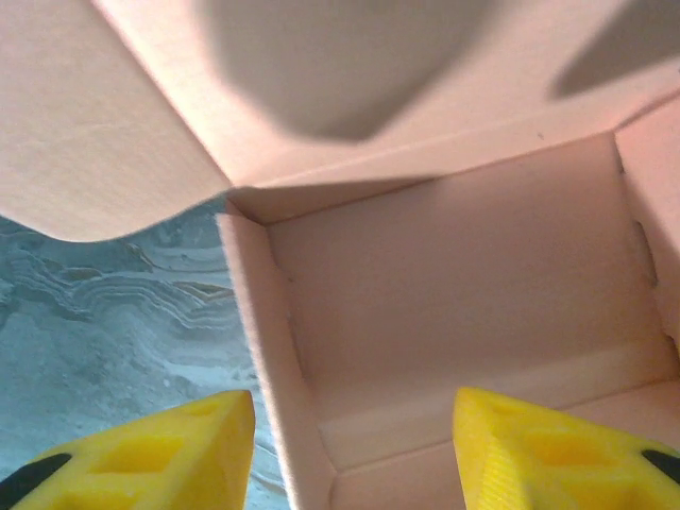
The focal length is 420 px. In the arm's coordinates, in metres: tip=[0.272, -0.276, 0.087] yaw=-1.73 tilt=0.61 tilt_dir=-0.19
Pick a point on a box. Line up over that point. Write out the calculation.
Box: at (482, 239)
Where the gripper would land: (348, 374)
Gap right in the image ≈ 0.054 m
Gap up in the image ≈ 0.053 m
Image right, in the arm's axes = (cos(yaw), sin(yaw)) = (cos(-1.73), sin(-1.73)) = (-0.159, -0.987)
Image up, in the arm's axes = (-sin(yaw), cos(yaw)) = (0.987, -0.159)
Move = gap right × image right + gap up × image up = 0.054 × (-0.159, -0.987) + 0.053 × (0.987, -0.159) = (0.044, -0.062) m
Goal = tip + move = (0.272, -0.276) + (0.044, -0.062) = (0.316, -0.338) m
Length of the move = √(0.044² + (-0.062)²) = 0.076 m
Lined up before moving (within 0.02 m)? 0.076 ≥ 0.02, so no
